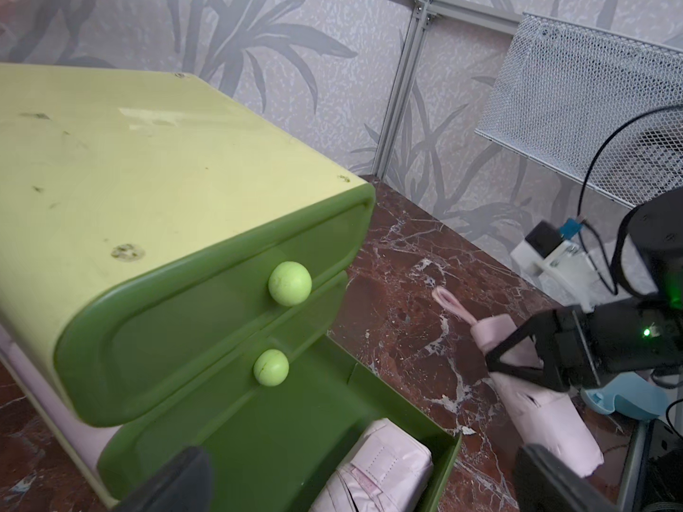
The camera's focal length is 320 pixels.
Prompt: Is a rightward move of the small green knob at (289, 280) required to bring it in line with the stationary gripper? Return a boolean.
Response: true

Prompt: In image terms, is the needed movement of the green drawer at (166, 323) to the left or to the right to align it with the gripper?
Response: right

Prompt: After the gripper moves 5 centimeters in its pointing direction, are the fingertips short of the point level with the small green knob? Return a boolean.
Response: true

